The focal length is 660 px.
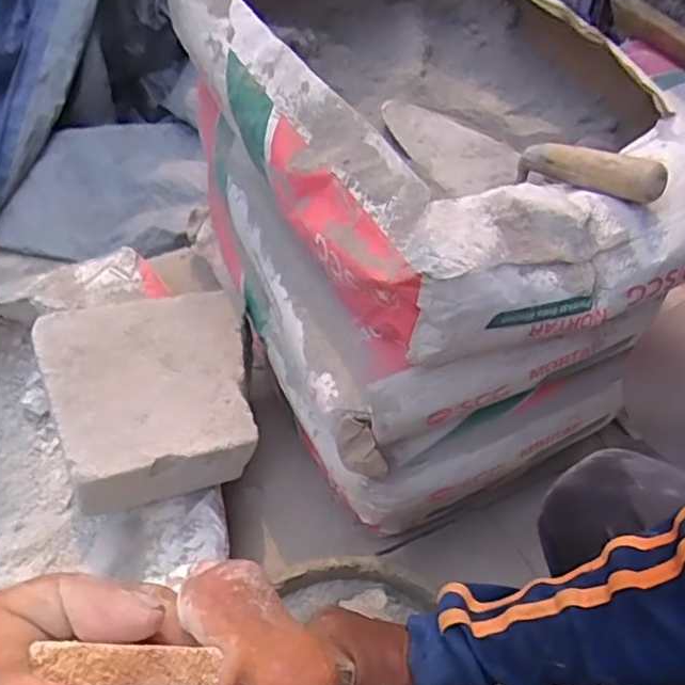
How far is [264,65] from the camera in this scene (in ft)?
2.227

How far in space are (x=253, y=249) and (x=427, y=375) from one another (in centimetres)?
26.5

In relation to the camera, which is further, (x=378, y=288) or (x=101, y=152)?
(x=101, y=152)

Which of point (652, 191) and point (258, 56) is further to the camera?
point (258, 56)

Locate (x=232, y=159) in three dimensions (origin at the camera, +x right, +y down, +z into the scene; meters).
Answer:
(-0.122, -0.203, 0.800)

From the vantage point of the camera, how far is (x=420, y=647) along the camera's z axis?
41.0 cm

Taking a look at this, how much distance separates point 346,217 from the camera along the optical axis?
0.573 metres

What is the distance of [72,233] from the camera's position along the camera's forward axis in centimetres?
149.6

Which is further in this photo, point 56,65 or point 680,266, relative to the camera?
point 56,65

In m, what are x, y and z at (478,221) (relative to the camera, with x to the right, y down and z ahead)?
(0.107, -0.092, 0.523)

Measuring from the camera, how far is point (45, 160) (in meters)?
1.571

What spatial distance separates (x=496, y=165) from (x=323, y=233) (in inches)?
9.19

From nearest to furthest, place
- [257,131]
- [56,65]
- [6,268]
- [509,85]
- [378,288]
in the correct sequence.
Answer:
[378,288] < [257,131] < [509,85] < [6,268] < [56,65]

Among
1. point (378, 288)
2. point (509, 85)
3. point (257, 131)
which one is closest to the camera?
point (378, 288)

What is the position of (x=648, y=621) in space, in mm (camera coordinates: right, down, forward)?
(180, 163, 356)

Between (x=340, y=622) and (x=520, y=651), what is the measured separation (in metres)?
0.117

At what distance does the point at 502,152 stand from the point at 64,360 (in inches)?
19.84

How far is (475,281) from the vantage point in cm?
50.1

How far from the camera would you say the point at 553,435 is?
2.289 feet

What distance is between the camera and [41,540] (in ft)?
2.612

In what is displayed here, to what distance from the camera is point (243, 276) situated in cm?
82.4

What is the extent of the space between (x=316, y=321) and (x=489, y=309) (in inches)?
6.80

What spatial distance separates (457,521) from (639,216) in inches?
16.75
